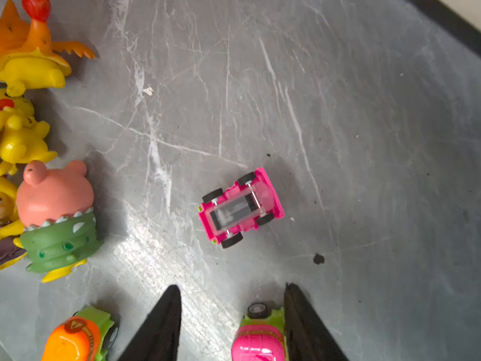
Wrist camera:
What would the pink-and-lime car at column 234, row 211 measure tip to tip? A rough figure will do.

around 5 centimeters

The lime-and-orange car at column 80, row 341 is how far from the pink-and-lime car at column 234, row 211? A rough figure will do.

11 centimeters

